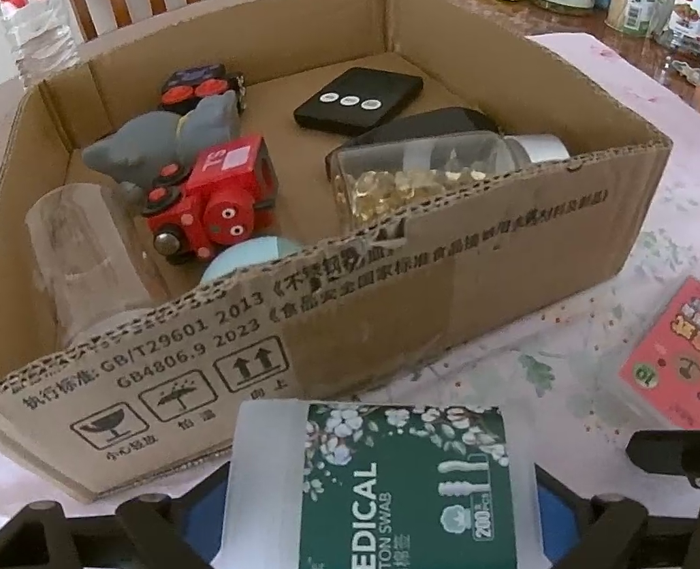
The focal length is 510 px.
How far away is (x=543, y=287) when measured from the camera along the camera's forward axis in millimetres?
181

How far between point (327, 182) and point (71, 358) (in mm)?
164

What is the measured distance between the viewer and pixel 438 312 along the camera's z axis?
0.163 metres

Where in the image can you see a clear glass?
(84,254)

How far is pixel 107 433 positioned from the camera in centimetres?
13.5

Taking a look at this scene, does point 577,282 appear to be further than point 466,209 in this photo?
Yes

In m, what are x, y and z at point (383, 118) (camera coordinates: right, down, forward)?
(0.017, -0.090, 0.264)

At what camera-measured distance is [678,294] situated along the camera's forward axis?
19.2 cm

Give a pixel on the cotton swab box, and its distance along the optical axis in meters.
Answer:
[383,499], 0.115 meters

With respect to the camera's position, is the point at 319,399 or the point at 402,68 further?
the point at 402,68

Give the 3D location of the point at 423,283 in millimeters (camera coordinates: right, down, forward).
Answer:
(21, -1, 148)

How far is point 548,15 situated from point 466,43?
26.7 cm

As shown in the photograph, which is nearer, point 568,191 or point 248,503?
point 248,503

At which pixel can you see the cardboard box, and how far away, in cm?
(458,274), 15.3 cm

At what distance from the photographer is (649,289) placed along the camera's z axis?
8.02 inches

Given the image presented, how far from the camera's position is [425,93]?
0.298 m

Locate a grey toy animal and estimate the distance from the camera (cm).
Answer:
(158, 145), 21.6 cm

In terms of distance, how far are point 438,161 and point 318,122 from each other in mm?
112

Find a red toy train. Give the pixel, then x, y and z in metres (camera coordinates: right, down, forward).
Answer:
(216, 200), at (-0.049, -0.032, 0.182)

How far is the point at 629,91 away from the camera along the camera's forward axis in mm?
327

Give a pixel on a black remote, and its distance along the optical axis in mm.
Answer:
(359,101), 275 mm

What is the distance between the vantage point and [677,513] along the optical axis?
0.139 metres
